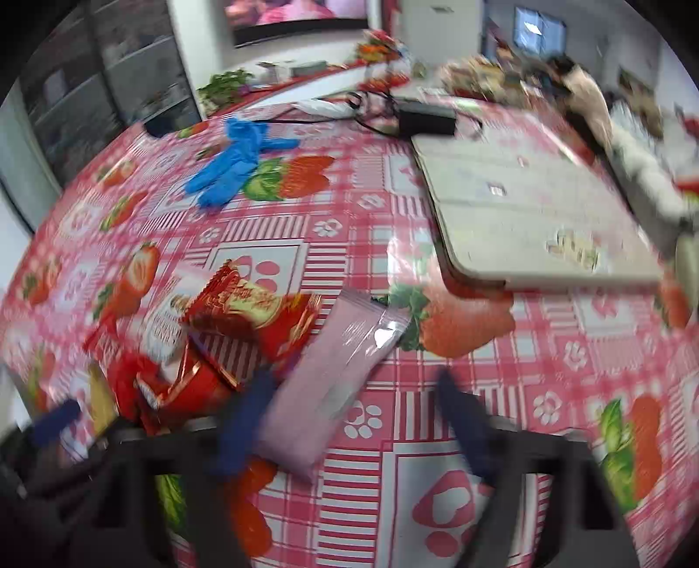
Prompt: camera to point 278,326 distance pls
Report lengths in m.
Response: 0.119 m.

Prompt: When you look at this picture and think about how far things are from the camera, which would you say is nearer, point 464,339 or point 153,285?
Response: Point 464,339.

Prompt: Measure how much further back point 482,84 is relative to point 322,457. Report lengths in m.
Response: 0.688 m.

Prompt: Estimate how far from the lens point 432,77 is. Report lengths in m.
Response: 2.563 m.

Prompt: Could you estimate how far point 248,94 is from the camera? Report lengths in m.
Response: 1.444 m.

